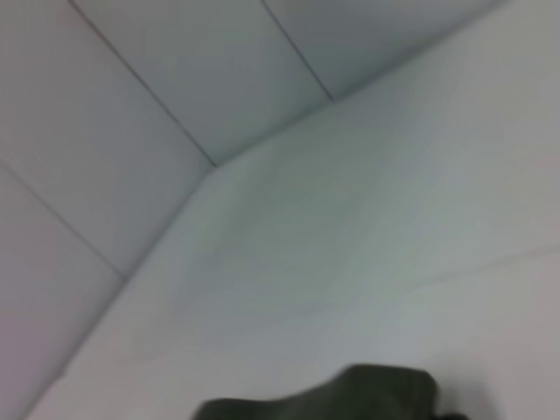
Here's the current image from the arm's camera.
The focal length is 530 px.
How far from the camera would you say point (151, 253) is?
The depth is 109.6 centimeters.
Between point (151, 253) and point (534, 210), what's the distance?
Looks like 82.0 centimeters.
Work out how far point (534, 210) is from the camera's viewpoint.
43.4 centimeters from the camera.
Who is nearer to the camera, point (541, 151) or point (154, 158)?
point (541, 151)
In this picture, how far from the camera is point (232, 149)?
125.6 centimeters, roughly.
